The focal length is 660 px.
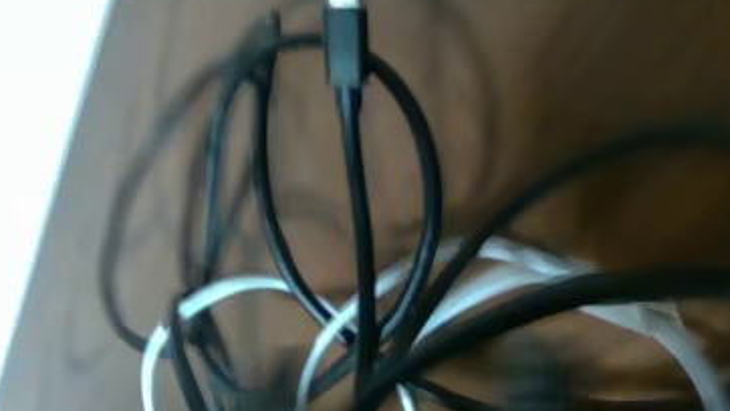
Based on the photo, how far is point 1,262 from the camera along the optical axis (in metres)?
0.479

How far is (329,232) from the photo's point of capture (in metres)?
0.239

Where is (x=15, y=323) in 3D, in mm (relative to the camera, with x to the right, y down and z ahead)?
(-277, 93, 533)

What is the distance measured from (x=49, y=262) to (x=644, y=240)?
1.464 feet

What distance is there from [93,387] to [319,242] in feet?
0.820

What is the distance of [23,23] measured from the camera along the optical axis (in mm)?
359

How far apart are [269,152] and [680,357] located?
0.177m

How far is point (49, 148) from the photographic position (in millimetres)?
426

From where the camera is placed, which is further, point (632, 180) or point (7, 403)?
point (7, 403)

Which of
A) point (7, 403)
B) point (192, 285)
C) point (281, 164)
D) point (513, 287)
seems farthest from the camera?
point (7, 403)

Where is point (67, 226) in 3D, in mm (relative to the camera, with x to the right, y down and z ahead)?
(-203, 14, 456)

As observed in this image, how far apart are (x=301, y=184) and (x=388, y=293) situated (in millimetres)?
62

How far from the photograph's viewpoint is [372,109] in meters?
0.222

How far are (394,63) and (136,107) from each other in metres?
0.210

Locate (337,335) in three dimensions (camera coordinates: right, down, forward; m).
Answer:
(-0.009, 0.043, 0.223)

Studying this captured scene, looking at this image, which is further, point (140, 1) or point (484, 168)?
point (140, 1)

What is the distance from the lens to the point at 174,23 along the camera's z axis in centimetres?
33.5

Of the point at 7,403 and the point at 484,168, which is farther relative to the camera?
the point at 7,403

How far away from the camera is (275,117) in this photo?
26.6 centimetres

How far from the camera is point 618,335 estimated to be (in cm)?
15.2

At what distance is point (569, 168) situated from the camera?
16.4 centimetres

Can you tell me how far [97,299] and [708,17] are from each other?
1.236 ft

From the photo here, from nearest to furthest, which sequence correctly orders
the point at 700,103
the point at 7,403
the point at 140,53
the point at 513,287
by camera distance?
the point at 700,103 → the point at 513,287 → the point at 140,53 → the point at 7,403
